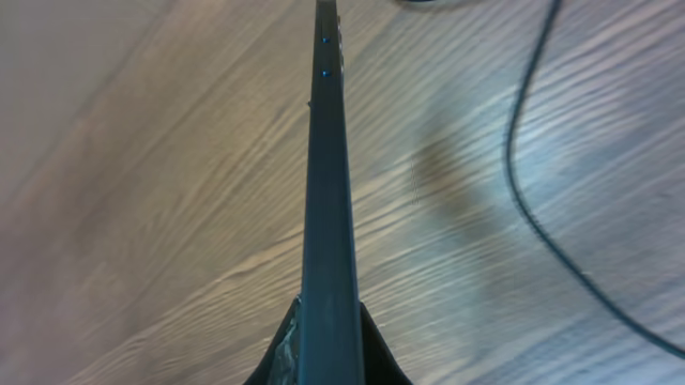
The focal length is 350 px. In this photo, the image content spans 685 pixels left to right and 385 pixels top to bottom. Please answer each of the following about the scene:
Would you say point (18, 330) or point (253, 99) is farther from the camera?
point (18, 330)

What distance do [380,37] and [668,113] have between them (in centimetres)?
21.8

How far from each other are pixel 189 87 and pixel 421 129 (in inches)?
12.16

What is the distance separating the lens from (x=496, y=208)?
26.3 centimetres

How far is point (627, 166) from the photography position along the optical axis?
227mm

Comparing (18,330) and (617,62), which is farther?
(18,330)

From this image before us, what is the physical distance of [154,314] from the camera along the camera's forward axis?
440 millimetres

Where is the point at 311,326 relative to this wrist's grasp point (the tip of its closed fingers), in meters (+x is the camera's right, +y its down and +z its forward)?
(-0.005, -0.009, -0.028)

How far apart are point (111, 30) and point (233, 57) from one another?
0.21m

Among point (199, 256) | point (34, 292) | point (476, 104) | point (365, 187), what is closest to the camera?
point (476, 104)

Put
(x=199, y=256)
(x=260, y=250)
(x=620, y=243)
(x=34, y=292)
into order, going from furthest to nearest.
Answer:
(x=34, y=292) → (x=199, y=256) → (x=260, y=250) → (x=620, y=243)

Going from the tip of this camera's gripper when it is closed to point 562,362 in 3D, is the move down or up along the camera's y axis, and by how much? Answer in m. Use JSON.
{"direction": "down", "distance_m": 0.083}

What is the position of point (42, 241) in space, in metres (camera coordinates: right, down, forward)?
(-0.517, 0.088, 0.599)

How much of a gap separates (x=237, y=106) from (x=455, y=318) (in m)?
0.31

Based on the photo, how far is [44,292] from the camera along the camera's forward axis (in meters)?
0.58

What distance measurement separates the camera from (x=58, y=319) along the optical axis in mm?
553

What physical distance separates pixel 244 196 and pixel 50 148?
18.03 inches

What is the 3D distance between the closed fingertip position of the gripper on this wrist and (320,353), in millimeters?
33

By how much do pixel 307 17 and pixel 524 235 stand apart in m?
0.29

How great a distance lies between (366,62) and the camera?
32.4 cm

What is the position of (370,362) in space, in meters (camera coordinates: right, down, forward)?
(0.006, 0.031, 0.062)

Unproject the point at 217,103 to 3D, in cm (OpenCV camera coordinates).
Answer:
(-14.6, -10.5, 41.5)

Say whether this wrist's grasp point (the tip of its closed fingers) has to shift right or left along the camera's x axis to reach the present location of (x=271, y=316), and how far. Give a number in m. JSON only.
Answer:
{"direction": "left", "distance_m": 0.069}

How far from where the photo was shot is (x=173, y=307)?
1.393 ft

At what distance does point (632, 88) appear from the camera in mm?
229

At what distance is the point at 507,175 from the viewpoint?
10.26 inches

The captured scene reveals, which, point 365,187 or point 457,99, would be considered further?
point 365,187
